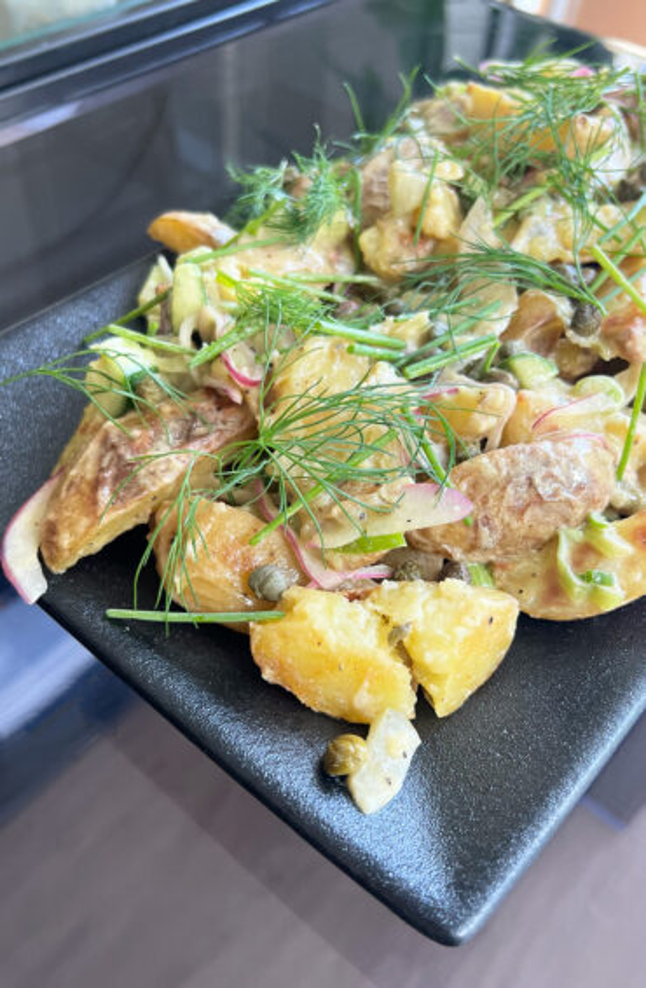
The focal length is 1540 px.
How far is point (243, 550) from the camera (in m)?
0.33
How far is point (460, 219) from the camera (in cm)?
38.6
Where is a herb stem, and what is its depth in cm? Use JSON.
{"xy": [192, 617], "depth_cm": 32.2}
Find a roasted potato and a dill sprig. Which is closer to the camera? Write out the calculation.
Roasted potato: at (130, 477), depth ≈ 33.3 cm
Dill sprig: at (498, 271), depth ≈ 36.7 cm
Comparison: 33.3 < 36.7
Closer to the camera: roasted potato
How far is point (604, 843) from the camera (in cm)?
33.6
